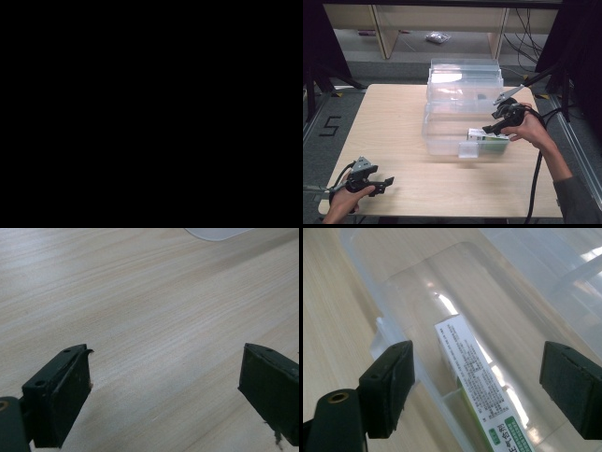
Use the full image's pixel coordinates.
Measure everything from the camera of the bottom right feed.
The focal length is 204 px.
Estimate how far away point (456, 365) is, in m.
0.170
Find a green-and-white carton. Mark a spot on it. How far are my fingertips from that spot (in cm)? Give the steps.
Where the fingertips would meet: at (474, 351), depth ≈ 11.2 cm
Green-and-white carton: at (481, 382), depth ≈ 16.5 cm
Forward = object depth - fingertip depth = 16.5 - 11.2 = 5.3 cm
Right of the fingertips ≈ 0.9 cm
Down from the fingertips ≈ 2.8 cm
Distance = √(forward² + right² + down²) = √(5.3² + 0.9² + 2.8²) = 6.1 cm
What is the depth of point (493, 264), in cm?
31.9
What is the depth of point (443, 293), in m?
0.302
